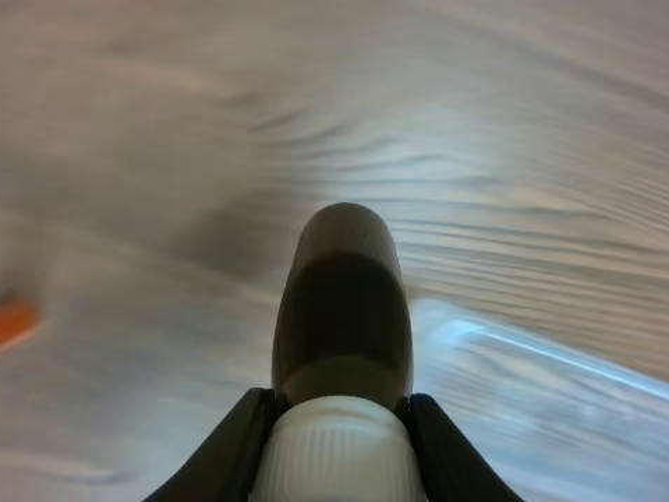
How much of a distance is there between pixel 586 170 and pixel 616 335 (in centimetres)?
12.7

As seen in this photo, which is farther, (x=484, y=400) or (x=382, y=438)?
(x=484, y=400)

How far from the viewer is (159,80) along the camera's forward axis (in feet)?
0.942

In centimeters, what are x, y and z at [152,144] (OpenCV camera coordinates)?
(-11.7, -6.9, 29.2)

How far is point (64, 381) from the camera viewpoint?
30.9 cm

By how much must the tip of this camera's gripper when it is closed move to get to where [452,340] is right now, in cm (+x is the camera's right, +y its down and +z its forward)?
(8.5, 3.1, 23.2)

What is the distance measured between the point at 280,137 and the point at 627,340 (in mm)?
297

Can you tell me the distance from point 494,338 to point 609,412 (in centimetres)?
11.5

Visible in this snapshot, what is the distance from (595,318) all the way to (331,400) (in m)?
0.325

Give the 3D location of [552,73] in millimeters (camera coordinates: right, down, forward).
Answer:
(148, -121, 305)

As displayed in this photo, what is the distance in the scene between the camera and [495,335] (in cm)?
32.9

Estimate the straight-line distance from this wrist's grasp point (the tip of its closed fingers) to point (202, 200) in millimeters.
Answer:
232

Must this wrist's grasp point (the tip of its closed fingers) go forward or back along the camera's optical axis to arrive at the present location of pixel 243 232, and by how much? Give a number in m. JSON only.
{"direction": "forward", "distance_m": 0.209}

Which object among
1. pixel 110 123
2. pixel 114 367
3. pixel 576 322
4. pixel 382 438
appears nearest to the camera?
pixel 382 438

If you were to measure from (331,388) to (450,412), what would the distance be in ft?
0.942

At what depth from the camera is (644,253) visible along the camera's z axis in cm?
32.9

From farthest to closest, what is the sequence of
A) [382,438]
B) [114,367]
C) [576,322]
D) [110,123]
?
[576,322] > [114,367] > [110,123] > [382,438]

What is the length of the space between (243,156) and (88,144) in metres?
0.098

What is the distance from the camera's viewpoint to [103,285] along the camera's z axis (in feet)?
0.992

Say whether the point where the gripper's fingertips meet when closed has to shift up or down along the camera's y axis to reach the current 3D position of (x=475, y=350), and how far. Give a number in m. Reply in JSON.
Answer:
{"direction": "down", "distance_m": 0.039}

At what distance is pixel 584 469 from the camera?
13.81 inches

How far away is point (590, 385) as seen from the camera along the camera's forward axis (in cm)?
34.1

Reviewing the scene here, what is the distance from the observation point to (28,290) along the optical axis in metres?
0.299

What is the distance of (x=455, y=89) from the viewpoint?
0.991ft

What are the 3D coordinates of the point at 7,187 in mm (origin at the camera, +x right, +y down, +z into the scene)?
(-209, -41, 289)

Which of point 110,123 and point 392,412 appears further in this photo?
point 110,123

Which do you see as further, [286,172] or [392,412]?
[286,172]
